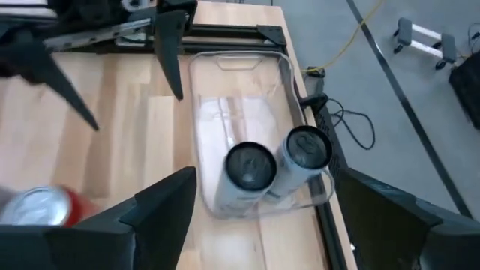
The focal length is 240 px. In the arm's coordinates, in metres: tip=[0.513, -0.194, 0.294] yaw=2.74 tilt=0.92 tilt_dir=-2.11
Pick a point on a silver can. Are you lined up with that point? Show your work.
Silver can: pixel (249, 171)
Going straight down, the gripper lands at: (216, 252)
Offset right in the picture ≈ 0.018 m
Offset up in the picture ≈ 0.059 m
Picture right, in the arm's axes = (cos(yaw), sin(yaw)) = (cos(2.74), sin(2.74)) = (-0.920, 0.391)
Picture up, in the arm's axes = (-sin(yaw), cos(yaw)) = (-0.391, -0.920)
Move = offset right × picture right + offset up × picture up = 0.018 × (-0.920, 0.391) + 0.059 × (-0.391, -0.920) = (-0.040, -0.047) m
Goal = tip + move = (0.513, -0.194) + (-0.040, -0.047) = (0.473, -0.241) m
Length of the move = √((-0.040)² + (-0.047)²) = 0.062 m
Lined up (within 0.02 m)? 0.062 ≥ 0.02, so no
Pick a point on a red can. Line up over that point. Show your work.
Red can: pixel (47, 205)
Going straight down, the gripper lands at: (216, 252)
Offset right in the picture ≈ -0.175 m
Offset up in the picture ≈ 0.024 m
Picture right, in the arm's axes = (cos(yaw), sin(yaw)) = (cos(2.74), sin(2.74)) = (-0.920, 0.391)
Picture up, in the arm's axes = (-sin(yaw), cos(yaw)) = (-0.391, -0.920)
Move = offset right × picture right + offset up × picture up = -0.175 × (-0.920, 0.391) + 0.024 × (-0.391, -0.920) = (0.152, -0.091) m
Goal = tip + move = (0.513, -0.194) + (0.152, -0.091) = (0.665, -0.285) m
Length of the move = √(0.152² + (-0.091)²) = 0.177 m
Lined up already (within 0.02 m)? 0.177 ≥ 0.02, so no
